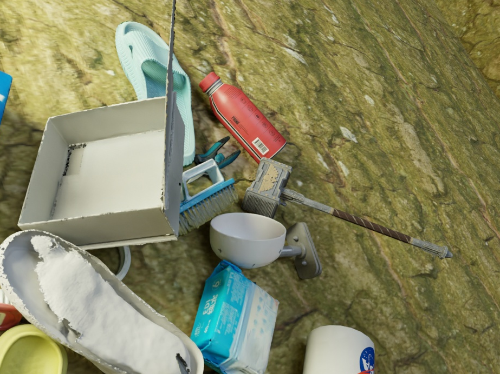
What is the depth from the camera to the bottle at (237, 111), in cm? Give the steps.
Edges: (205, 77), (275, 155)
Real size parallel to the image plane ≈ 17.9 cm
Apparent size = √((275 - 205)² + (155 - 77)²) = 105 px
Focal length ≈ 500 px
Distance from the camera = focal length · real size / apparent size = 500 · 17.9 / 105 = 85.2 cm
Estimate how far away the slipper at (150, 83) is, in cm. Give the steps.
Edges: (115, 31), (194, 157)
Real size parallel to the image plane ≈ 22.9 cm
Apparent size = √((194 - 115)² + (157 - 31)²) = 149 px
Distance from the camera = focal length · real size / apparent size = 500 · 22.9 / 149 = 76.8 cm
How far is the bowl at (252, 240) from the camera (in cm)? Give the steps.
Edges: (209, 238), (285, 238)
Real size parallel to the image plane ≈ 10.6 cm
Apparent size = 285 - 209 = 76 px
Distance from the camera = focal length · real size / apparent size = 500 · 10.6 / 76 = 69.7 cm
